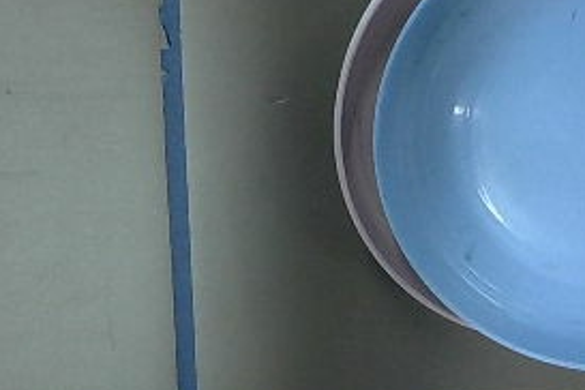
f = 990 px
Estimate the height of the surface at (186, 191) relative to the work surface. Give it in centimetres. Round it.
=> 0
